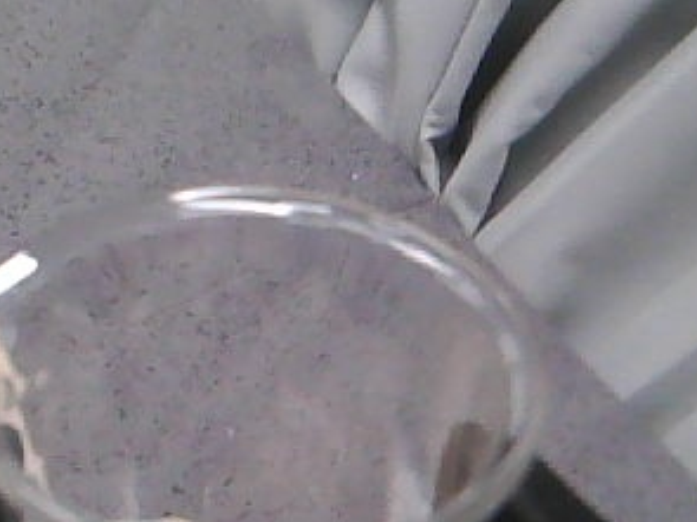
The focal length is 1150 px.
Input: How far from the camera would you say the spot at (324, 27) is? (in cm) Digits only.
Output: 60.2
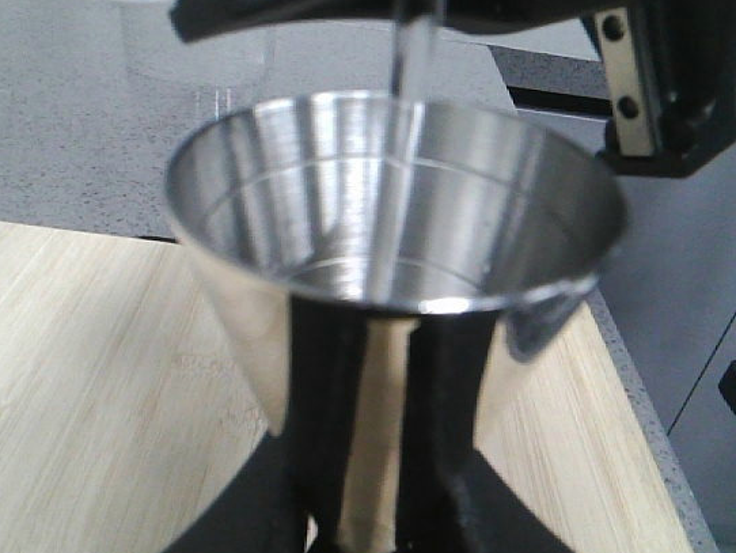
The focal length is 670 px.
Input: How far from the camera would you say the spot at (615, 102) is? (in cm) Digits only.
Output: 13.0
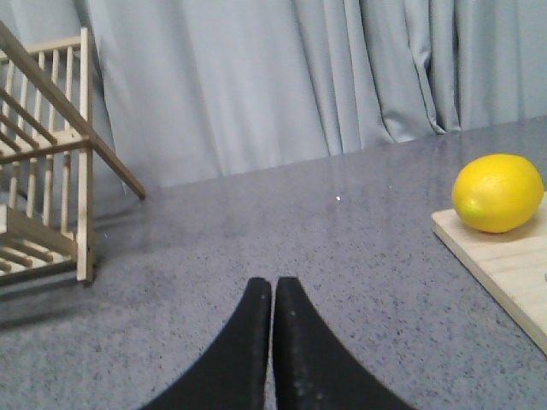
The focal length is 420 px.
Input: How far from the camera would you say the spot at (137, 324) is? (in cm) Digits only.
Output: 37.9
